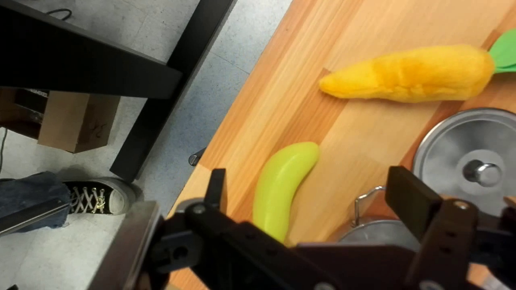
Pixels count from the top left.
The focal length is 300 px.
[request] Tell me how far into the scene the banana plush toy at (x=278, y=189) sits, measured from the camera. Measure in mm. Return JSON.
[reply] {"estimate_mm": 222}
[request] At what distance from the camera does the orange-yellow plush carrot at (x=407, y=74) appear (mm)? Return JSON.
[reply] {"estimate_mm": 192}
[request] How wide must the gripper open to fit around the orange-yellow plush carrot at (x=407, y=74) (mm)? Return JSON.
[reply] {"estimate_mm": 34}
